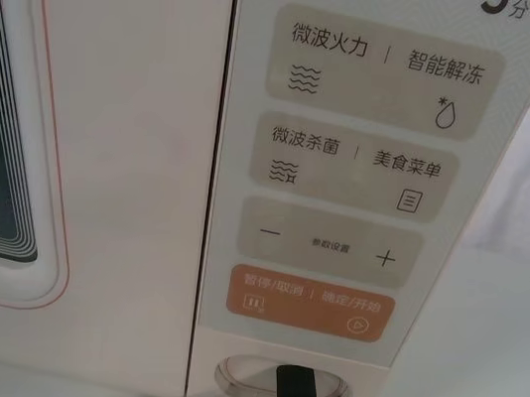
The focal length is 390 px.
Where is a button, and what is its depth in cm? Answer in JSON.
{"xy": [286, 233], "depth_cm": 12.6}
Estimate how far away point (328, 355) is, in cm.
15.2
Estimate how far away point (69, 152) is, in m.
0.122
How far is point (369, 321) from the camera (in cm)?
14.1
